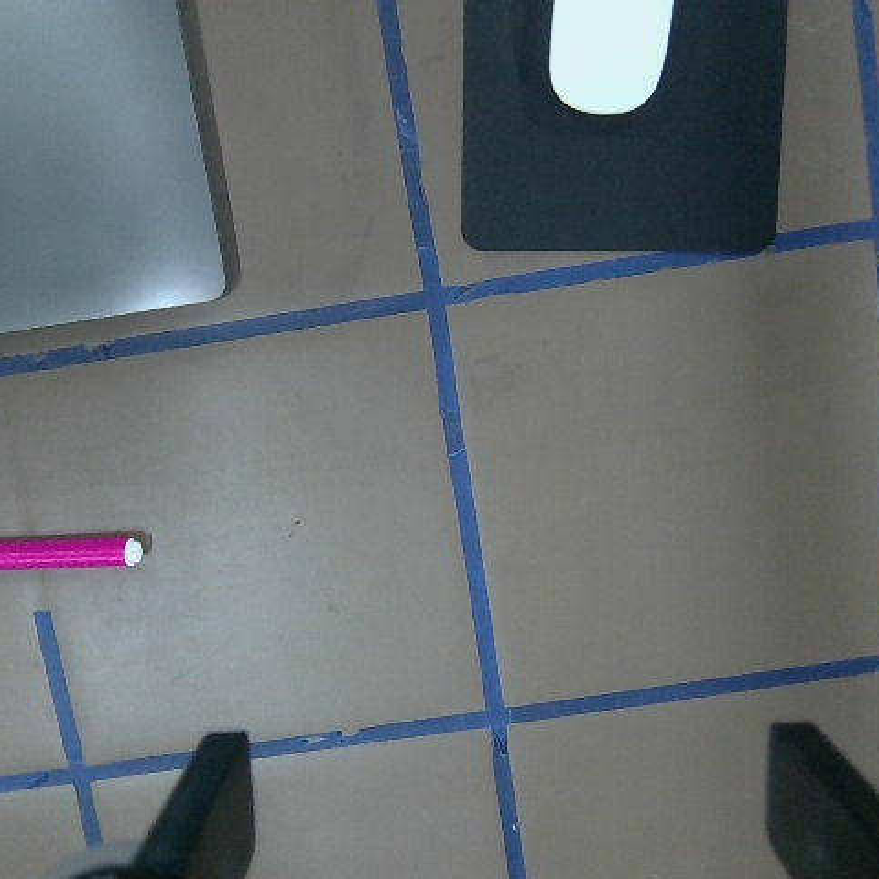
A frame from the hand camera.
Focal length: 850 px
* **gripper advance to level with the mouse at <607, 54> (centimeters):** 28.7
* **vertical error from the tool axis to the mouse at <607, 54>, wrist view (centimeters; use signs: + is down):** -22.7
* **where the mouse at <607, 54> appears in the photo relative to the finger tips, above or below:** above
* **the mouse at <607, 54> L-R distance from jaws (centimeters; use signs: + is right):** +7.0
